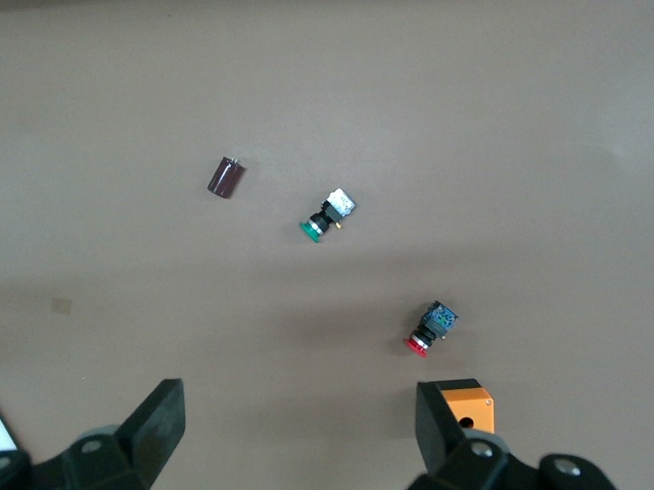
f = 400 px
The scene depth at the spot at pixel x=220, y=344 is sixty centimetres.
The spot at pixel x=127, y=377 appears at a camera distance of sixty centimetres.
The vector from the spot at pixel x=220, y=344 to the spot at pixel x=32, y=313 has a length of twenty-nine centimetres.
